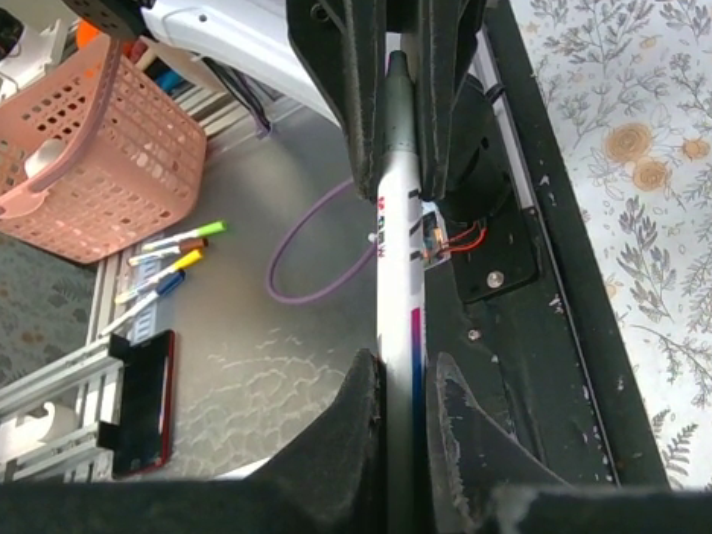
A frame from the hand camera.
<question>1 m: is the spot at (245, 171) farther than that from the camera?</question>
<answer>No</answer>
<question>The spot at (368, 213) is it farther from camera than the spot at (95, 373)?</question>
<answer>No</answer>
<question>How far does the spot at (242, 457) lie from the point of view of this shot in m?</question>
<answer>Around 0.623 m</answer>
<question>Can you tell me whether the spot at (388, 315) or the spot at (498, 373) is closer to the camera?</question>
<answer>The spot at (388, 315)</answer>
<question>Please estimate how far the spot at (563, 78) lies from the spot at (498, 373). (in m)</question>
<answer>Around 0.291 m</answer>
